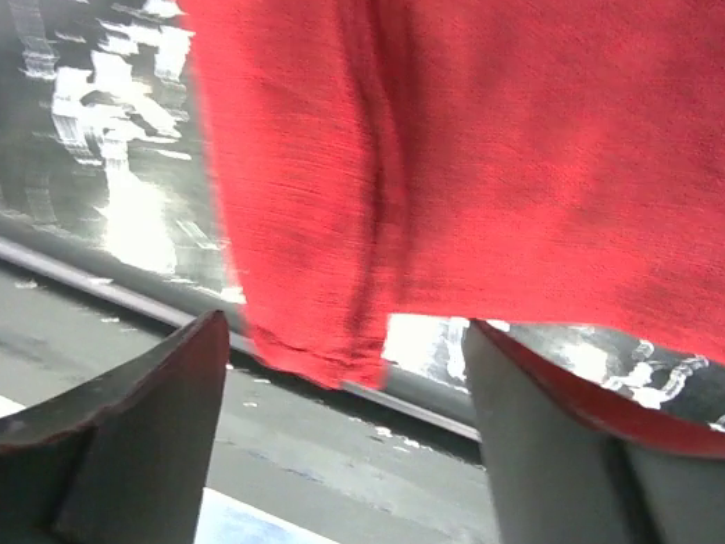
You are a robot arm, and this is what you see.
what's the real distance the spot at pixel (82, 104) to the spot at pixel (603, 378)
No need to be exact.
approximately 23 centimeters
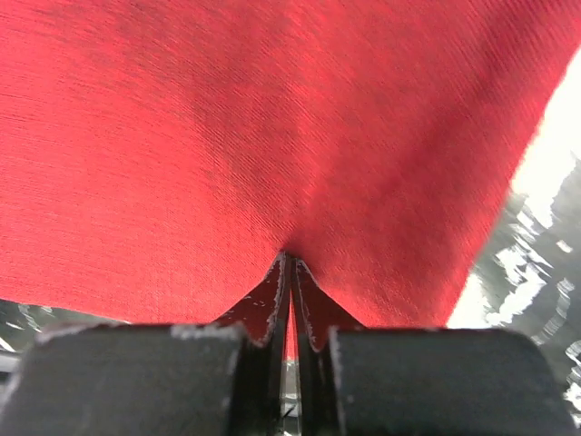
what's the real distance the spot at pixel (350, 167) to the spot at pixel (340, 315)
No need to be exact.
approximately 5 centimeters
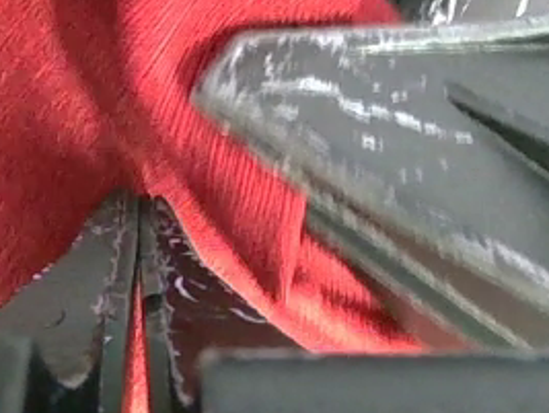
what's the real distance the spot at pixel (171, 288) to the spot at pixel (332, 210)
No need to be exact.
approximately 3 centimeters
